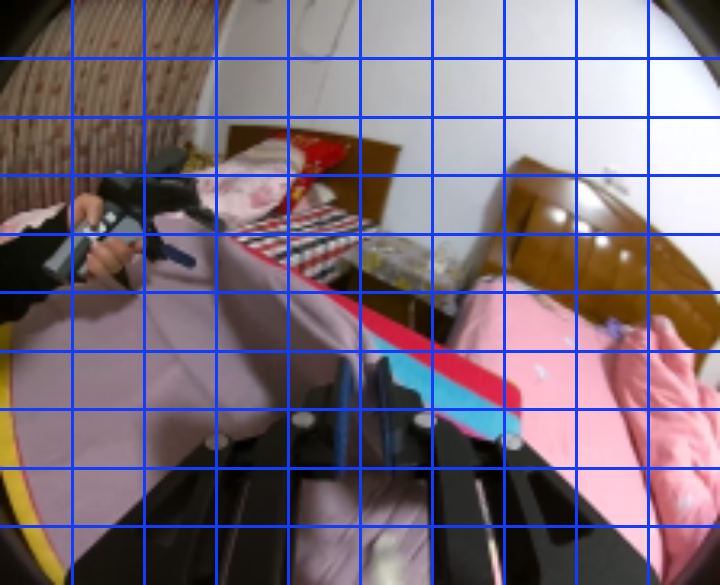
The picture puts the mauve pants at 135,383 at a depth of 19 centimetres.
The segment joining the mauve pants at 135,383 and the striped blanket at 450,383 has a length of 37 centimetres.
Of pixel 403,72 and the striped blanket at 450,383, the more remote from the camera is pixel 403,72.
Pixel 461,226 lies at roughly 137 centimetres from the camera.
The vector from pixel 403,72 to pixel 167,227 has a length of 153 centimetres.
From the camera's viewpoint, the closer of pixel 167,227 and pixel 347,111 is pixel 167,227.
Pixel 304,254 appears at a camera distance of 103 centimetres.
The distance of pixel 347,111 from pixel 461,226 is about 95 centimetres.
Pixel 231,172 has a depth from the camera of 133 centimetres.
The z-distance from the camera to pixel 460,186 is 129 centimetres.
